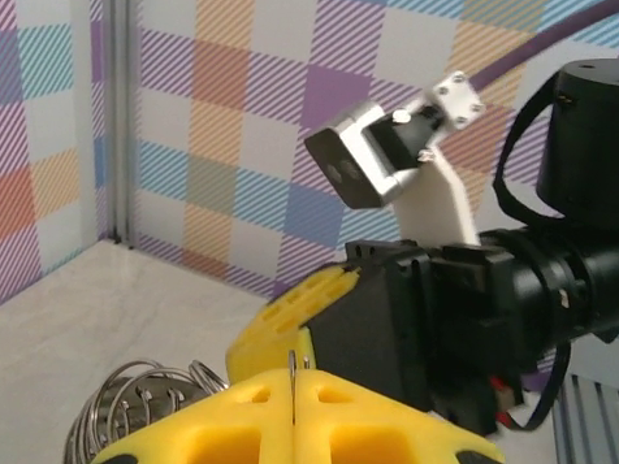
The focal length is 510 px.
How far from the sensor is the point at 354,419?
7.4cm

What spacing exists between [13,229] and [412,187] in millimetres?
635

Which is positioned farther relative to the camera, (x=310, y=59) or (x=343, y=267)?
(x=310, y=59)

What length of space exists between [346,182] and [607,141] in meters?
0.102

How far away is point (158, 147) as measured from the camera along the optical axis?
810 mm

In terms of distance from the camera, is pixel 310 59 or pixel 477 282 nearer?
pixel 477 282

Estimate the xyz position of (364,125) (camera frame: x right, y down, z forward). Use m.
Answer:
(0.022, -0.042, 0.200)

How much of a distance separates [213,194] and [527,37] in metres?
0.493

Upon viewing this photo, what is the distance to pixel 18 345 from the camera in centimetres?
61.2

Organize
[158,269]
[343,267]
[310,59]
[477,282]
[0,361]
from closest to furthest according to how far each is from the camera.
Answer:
[477,282] → [343,267] → [0,361] → [310,59] → [158,269]

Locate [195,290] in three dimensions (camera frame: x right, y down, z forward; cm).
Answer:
(-17.0, 8.6, 76.1)

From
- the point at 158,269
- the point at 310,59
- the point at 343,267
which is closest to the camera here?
the point at 343,267

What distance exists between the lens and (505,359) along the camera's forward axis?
18.2cm

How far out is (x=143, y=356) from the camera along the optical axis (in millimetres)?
629

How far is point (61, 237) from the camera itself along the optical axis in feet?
2.526

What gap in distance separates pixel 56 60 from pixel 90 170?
0.624 feet

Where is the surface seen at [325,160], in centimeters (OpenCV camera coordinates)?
(0.7, -3.1, 22.1)

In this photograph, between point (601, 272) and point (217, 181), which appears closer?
point (601, 272)

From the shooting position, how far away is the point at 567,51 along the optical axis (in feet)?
1.882

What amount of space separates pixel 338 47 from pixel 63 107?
39.1cm

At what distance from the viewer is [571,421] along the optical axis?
0.653 metres

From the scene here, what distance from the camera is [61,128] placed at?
70.1 centimetres

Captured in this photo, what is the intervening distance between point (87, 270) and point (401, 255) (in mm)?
669
